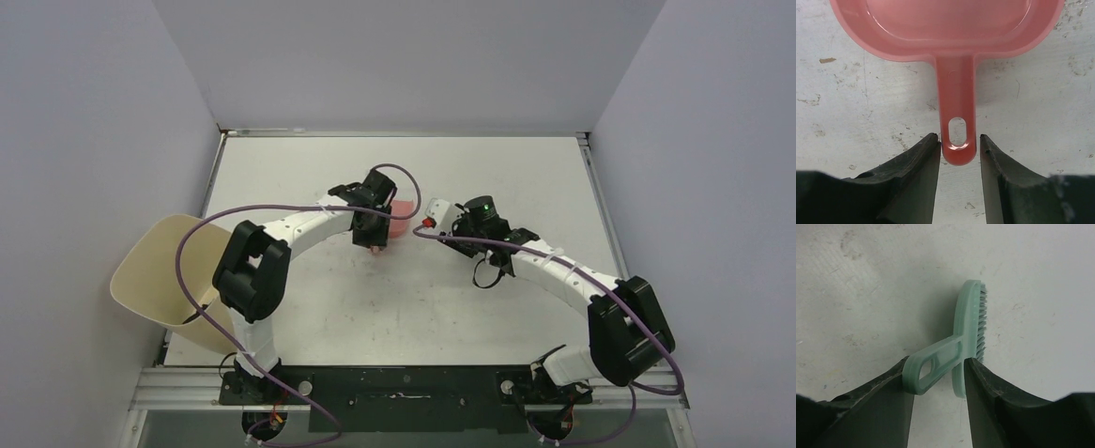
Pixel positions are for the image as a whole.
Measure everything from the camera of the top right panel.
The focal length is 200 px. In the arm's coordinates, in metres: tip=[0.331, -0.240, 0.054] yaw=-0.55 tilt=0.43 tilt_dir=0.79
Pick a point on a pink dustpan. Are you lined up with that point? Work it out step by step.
Pink dustpan: pixel (950, 28)
Spot straight below the gripper: (955, 112)
Error right in the picture ≈ -0.003 m
Error up in the picture ≈ 0.071 m
Picture right, in the arm's axes = (cos(yaw), sin(yaw)) = (cos(-0.55), sin(-0.55)) = (0.853, -0.523)
Picture up, in the arm's axes = (-sin(yaw), cos(yaw)) = (0.523, 0.853)
Move = error right × picture right + error up × picture up = -0.003 × (0.853, -0.523) + 0.071 × (0.523, 0.853) = (0.035, 0.062) m
Goal = tip + move = (0.331, -0.240) + (0.035, 0.062) = (0.366, -0.178) m
Distance to move = √(0.035² + 0.062²) = 0.071 m
Lined up (within 0.02 m)? 0.071 ≥ 0.02, so no
